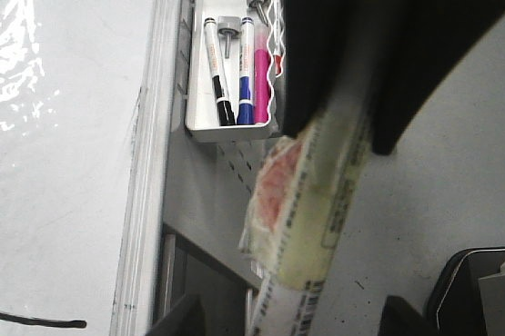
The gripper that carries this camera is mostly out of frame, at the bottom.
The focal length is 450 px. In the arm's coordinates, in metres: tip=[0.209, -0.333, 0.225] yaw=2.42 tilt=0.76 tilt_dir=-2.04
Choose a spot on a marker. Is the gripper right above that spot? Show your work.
Marker: pixel (247, 27)
Going straight down, the gripper lands at: (290, 327)
Error right in the image ~ -0.103 m
Error up in the image ~ 0.337 m
Image right, in the arm's axes = (cos(yaw), sin(yaw)) = (cos(2.42), sin(2.42)) = (-0.751, 0.661)
Image up, in the arm's axes = (-sin(yaw), cos(yaw)) = (-0.661, -0.751)
Move = error right * image right + error up * image up = -0.103 * (-0.751, 0.661) + 0.337 * (-0.661, -0.751) = (-0.145, -0.321) m
Target = tip + move = (0.209, -0.333) + (-0.145, -0.321) = (0.064, -0.654) m
Distance to move = sqrt((-0.145)**2 + (-0.321)**2) = 0.352 m
Lined up (within 0.02 m)? 0.352 >= 0.02, so no
